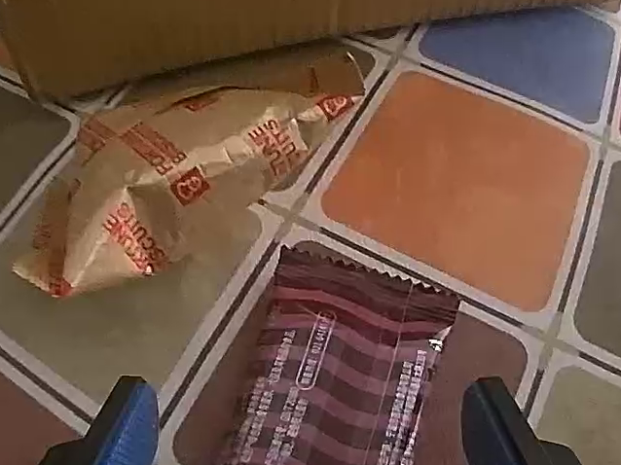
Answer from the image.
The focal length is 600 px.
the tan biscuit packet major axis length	8 cm
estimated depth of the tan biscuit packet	11 cm
